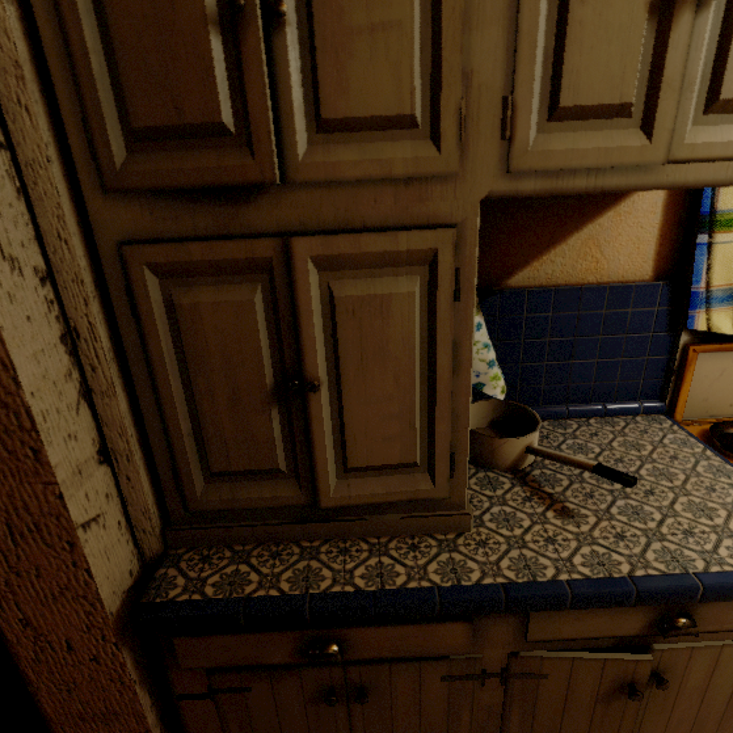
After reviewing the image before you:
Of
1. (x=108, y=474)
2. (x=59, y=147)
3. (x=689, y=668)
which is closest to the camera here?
(x=59, y=147)

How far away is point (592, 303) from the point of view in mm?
1285

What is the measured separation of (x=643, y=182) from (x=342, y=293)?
0.56 meters

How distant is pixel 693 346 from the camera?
4.30ft

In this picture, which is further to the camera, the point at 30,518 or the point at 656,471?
the point at 656,471

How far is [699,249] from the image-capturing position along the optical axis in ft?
3.87

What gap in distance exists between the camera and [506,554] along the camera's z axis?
3.06 feet

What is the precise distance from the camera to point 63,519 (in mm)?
753

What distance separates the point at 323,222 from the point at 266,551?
730mm

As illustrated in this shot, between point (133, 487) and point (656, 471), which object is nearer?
point (133, 487)

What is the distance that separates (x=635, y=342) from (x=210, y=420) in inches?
50.6

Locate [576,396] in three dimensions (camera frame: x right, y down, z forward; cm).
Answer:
(70, 10, 141)

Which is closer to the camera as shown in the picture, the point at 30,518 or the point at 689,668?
the point at 30,518

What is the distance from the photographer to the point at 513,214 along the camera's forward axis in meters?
1.20

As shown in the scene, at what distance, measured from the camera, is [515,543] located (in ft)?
3.14

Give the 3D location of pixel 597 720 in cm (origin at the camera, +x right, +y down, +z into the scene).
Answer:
(54, 82, 102)

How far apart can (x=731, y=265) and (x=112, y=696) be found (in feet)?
6.25

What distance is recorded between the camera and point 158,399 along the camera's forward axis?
0.86m

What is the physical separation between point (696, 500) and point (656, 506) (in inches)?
4.4

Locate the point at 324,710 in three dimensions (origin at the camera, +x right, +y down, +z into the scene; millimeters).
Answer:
(-97, 792, 1012)

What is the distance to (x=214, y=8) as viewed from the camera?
583mm

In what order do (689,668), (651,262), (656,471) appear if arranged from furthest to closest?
(651,262) → (656,471) → (689,668)

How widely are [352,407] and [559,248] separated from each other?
0.85m
